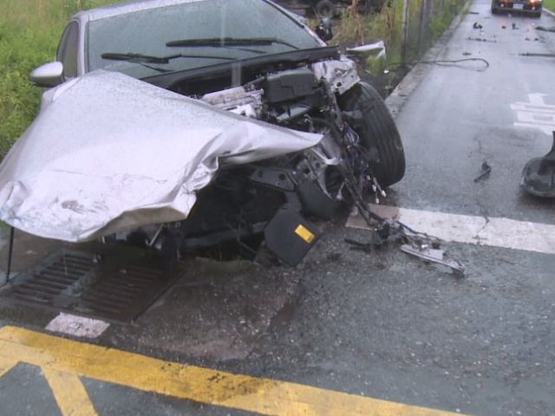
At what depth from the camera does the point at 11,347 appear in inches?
122

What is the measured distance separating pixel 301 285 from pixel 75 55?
8.12ft

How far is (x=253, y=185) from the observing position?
11.1 ft

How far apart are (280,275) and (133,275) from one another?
0.93 m

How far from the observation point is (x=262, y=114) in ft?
12.4

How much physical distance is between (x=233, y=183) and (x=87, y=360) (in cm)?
123

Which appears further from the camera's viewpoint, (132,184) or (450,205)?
(450,205)

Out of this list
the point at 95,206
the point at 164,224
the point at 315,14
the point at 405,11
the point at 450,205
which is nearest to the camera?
the point at 95,206

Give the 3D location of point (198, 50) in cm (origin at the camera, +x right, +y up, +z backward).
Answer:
(-56, 111, -421)

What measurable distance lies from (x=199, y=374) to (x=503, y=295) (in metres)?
1.88

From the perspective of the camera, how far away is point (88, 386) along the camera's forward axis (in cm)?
279

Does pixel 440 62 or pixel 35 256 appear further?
pixel 440 62

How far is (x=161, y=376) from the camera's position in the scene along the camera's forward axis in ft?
9.38

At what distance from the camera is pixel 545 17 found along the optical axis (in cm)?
2397

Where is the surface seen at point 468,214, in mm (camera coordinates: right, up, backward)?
(1544, -52, -4811)

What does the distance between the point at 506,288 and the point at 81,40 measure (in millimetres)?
3383

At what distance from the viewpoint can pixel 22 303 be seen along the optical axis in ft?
11.5

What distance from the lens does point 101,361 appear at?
2966 mm

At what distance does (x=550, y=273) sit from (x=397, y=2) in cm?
993

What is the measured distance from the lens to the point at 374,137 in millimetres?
4732

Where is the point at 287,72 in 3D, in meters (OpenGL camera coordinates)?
(0.07, 0.89, -3.90)

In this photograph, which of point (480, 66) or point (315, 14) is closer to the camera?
point (480, 66)

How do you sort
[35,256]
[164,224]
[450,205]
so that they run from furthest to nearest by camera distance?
[450,205]
[35,256]
[164,224]
